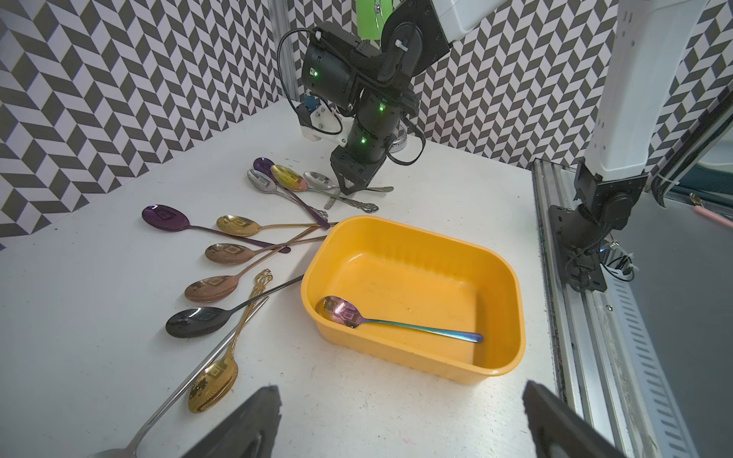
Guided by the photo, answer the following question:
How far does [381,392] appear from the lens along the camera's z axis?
273 millimetres

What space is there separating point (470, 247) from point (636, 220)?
1.523ft

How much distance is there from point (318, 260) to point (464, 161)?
0.46 m

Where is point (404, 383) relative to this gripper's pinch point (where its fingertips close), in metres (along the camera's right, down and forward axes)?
(0.021, 0.092, 0.186)

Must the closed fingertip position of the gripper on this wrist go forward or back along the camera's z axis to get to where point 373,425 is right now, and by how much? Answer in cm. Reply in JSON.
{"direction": "forward", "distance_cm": 15.7}

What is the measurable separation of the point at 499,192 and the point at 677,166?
407 mm

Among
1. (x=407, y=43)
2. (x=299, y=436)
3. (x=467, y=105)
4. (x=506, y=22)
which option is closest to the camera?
(x=299, y=436)

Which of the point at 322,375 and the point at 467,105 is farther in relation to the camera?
the point at 467,105

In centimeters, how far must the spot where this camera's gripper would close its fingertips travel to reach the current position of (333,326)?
16.8

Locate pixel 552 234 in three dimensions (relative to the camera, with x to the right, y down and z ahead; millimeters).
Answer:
(306, -16, 471)

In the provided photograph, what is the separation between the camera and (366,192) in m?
0.50

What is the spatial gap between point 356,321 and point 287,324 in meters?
0.08

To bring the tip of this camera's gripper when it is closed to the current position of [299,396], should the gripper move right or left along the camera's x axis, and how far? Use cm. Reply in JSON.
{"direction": "left", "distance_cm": 8.8}

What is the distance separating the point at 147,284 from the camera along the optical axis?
0.32m

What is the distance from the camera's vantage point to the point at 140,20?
1.309 ft

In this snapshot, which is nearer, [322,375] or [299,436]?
[299,436]

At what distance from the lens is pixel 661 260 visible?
467mm

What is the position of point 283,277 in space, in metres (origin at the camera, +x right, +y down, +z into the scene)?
(-0.139, 0.044, 0.351)

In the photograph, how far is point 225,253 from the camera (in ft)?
1.12

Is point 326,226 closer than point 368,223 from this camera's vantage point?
No

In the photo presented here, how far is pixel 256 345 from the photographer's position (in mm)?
289

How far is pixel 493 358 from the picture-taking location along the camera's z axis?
29.2 centimetres

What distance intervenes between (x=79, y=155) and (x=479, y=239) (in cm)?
62.4

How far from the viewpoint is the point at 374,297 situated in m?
0.34

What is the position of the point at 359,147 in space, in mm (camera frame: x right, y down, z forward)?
(-38, -135, 382)

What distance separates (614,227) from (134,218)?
73.0cm

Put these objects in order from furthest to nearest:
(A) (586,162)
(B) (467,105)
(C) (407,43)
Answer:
(B) (467,105) > (A) (586,162) > (C) (407,43)
